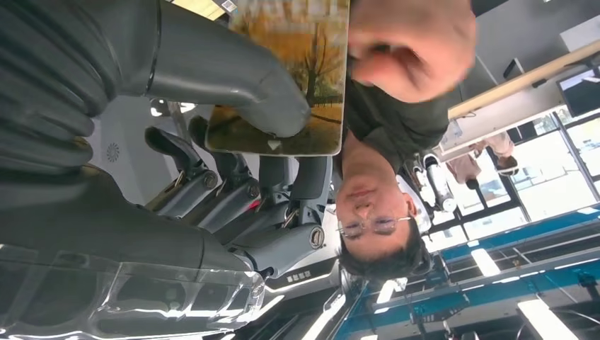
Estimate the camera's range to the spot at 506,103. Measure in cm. 169.8 centimeters or so.
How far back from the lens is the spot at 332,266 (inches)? 127.7 inches, roughly.
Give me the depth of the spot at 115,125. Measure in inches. I'd estimate 43.9 inches.
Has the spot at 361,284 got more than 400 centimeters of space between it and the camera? nope
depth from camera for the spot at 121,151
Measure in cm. 108.9 centimeters.
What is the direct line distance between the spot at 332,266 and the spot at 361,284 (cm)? Roughly 51.3 centimeters.
